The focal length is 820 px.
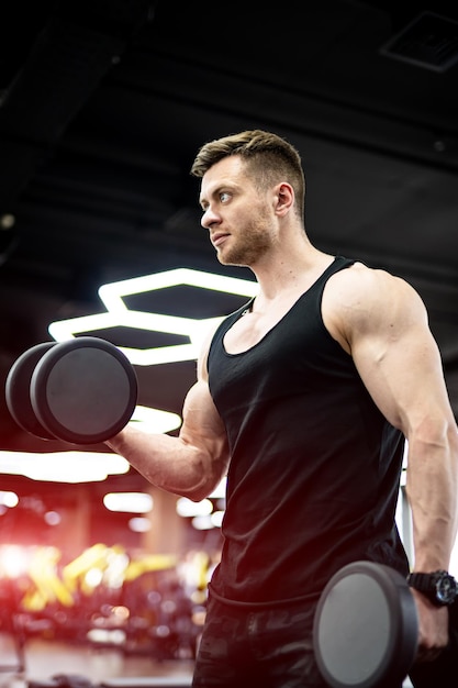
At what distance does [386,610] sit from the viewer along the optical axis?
132 cm

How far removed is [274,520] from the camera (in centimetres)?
166

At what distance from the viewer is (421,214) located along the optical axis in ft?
20.5

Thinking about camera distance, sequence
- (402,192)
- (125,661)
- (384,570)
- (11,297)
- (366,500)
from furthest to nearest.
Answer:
(125,661)
(11,297)
(402,192)
(366,500)
(384,570)

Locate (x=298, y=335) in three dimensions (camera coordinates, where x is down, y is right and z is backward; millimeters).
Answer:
(-17, 144, -1697)

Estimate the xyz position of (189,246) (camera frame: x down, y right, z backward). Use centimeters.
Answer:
(-80, -33, -677)

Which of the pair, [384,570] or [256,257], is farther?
[256,257]

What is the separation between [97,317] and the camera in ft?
21.1

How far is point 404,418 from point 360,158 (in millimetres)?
4175

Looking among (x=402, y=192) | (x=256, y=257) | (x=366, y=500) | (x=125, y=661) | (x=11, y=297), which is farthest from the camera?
(x=125, y=661)

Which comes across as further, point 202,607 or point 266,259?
point 202,607

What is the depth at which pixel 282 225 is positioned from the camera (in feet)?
6.49

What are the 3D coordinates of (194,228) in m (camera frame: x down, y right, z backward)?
(-0.92, -0.27, -6.48)

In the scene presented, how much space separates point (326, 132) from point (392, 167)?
2.07 ft

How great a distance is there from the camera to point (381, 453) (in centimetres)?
165

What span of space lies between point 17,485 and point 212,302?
11.8 metres

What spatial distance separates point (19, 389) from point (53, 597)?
530 inches

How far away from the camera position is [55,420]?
69.9 inches

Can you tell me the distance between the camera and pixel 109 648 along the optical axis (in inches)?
543

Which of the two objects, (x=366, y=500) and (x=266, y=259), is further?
(x=266, y=259)

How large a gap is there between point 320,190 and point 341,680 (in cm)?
488

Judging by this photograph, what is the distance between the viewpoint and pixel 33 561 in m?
14.8

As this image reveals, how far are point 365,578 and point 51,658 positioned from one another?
36.8 feet
